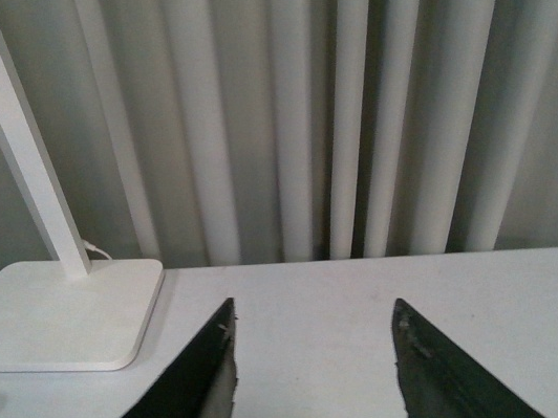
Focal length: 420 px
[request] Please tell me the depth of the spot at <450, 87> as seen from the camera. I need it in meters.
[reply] About 0.443 m
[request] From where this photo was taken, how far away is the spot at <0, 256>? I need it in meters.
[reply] About 0.602 m
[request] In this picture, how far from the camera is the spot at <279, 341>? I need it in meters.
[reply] About 0.431 m
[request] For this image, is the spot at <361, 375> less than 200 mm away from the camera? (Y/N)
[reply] N
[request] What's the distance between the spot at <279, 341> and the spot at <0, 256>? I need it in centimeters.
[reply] About 45.0 cm
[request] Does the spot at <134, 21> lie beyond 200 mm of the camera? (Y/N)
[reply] Y
